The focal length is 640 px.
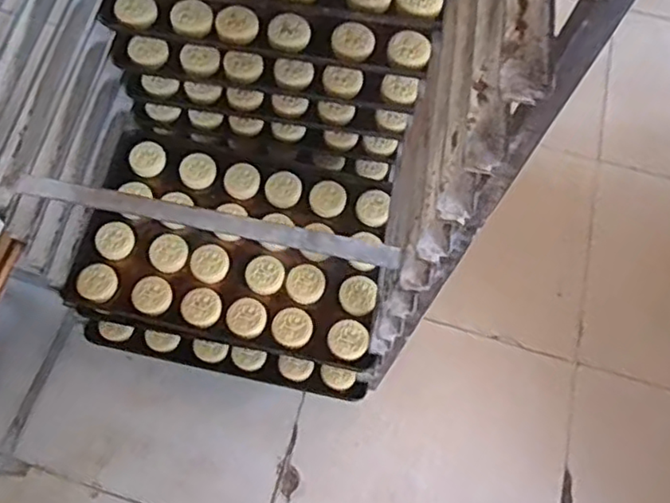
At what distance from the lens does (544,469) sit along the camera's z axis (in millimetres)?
1466

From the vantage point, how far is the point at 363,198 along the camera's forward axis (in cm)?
127.6

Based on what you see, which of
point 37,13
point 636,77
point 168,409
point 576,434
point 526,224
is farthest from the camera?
point 636,77

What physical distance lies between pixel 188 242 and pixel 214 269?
0.079m

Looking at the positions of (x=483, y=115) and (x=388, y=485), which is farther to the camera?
(x=388, y=485)

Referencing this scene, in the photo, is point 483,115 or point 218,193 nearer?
point 483,115

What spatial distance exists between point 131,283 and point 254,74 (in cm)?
45.8

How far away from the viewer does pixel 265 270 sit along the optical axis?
118.1cm

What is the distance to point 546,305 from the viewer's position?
1.654 m

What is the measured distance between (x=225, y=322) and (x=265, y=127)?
453 millimetres

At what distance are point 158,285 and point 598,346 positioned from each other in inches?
42.45

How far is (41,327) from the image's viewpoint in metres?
1.369

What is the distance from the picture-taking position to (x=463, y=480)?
4.775ft

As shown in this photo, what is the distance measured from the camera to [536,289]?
167.4cm

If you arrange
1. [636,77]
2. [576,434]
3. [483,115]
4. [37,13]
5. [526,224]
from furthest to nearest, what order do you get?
[636,77] → [526,224] → [576,434] → [37,13] → [483,115]

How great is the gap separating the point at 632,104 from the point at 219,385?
141.4 cm

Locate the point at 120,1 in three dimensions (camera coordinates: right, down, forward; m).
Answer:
(-0.380, -0.441, 1.092)

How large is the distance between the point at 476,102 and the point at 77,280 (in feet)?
2.766

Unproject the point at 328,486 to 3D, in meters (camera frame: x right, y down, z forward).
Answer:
(-0.018, 0.522, 1.415)

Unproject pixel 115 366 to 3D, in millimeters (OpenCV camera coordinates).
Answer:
(-492, 257, 1379)

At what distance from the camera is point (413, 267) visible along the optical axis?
825 mm

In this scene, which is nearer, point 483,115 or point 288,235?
point 483,115

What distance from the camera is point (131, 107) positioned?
125.4 centimetres
